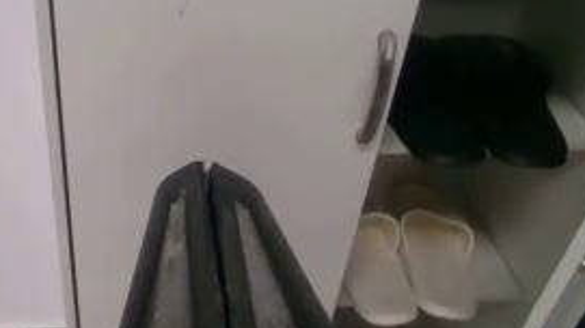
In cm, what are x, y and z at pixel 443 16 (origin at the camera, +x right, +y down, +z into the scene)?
(17.0, -17.1, 90.1)

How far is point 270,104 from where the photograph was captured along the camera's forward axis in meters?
0.553

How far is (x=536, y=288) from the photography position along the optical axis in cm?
86.0

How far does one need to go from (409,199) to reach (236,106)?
46.7cm

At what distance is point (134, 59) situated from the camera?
0.497m

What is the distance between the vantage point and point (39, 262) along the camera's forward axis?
3.230 ft

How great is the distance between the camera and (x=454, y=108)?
2.468 feet

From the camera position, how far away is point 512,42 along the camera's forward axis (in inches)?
32.37

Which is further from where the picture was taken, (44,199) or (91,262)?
(44,199)

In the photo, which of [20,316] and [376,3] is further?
[20,316]

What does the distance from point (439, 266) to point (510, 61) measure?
24.7 cm

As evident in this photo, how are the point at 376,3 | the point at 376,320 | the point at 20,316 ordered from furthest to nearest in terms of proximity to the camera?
the point at 20,316
the point at 376,320
the point at 376,3

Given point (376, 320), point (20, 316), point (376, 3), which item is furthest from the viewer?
point (20, 316)

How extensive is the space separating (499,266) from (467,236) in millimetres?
57

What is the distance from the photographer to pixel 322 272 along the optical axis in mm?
686

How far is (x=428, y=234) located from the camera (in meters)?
0.921

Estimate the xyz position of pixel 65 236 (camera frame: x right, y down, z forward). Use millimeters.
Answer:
(-190, 60, 572)

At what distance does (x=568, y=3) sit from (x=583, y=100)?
10.6 centimetres

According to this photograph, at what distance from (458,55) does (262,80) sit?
0.342m

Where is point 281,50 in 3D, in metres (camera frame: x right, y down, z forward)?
(-0.010, -0.081, 0.527)

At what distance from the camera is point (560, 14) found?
0.838 m

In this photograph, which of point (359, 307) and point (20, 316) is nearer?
point (359, 307)

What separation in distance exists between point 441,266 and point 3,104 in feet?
1.838
